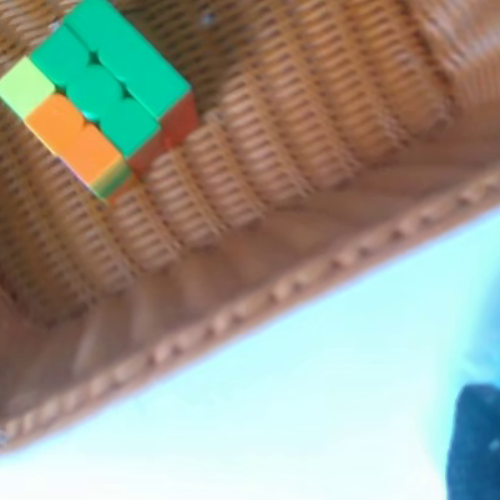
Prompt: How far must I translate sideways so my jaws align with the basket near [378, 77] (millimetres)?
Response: From here, 93 mm to the right.

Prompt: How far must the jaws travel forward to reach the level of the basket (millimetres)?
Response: Still 250 mm.

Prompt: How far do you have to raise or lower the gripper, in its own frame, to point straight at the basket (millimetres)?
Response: Just 7 mm up.

